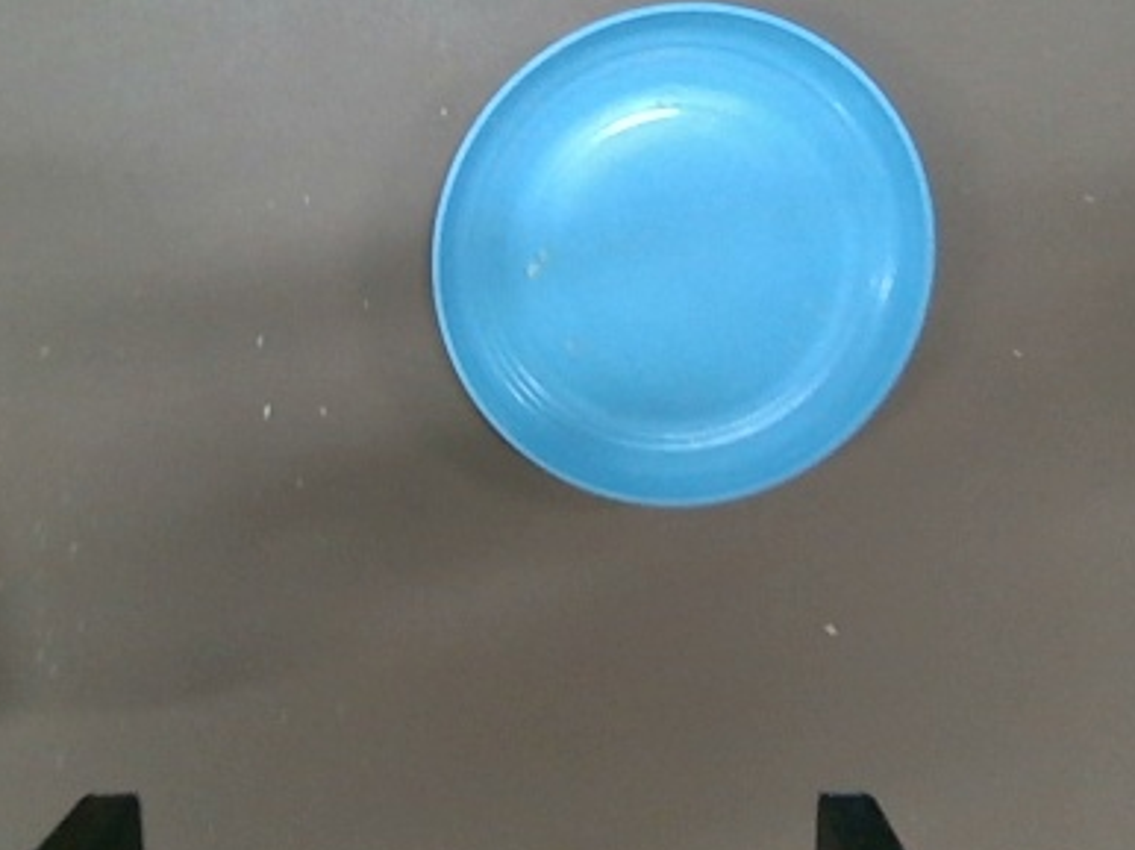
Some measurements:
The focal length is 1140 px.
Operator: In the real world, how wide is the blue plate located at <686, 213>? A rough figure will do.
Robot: roughly 8 inches
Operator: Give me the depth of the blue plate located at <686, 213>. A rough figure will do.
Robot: roughly 18 inches
